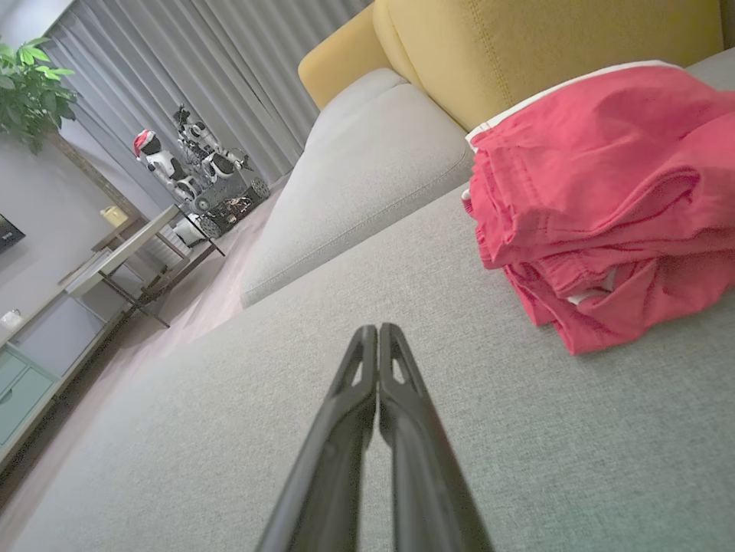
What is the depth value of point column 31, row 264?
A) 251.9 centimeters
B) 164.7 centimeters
A

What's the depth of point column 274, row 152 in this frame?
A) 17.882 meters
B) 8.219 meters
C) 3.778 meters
C

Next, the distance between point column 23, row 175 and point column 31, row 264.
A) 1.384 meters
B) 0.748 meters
B

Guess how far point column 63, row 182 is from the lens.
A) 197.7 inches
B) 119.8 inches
B

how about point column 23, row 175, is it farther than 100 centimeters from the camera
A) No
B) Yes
B

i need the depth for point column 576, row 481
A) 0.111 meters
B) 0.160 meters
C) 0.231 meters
B

